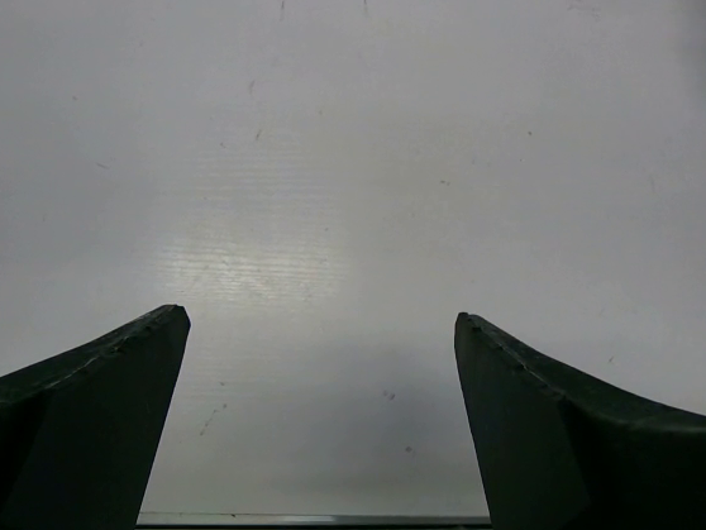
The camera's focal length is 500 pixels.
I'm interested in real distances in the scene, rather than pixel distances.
**So how far is the point at x=278, y=493 from the point at x=306, y=152?**
approximately 10 inches

**What is the distance between the camera and the point at x=29, y=261?**
approximately 14 inches

**Could you estimate how far the point at x=62, y=509 is from the camera?**
approximately 3 inches

**please estimate depth for the point at x=84, y=275**
approximately 14 inches

**So how far away from us is the point at x=290, y=234 in this picture?**
approximately 14 inches

**camera to the point at x=306, y=152 distance pls**
approximately 15 inches

**what is distance of the point at x=278, y=493 to the camera**
approximately 13 inches

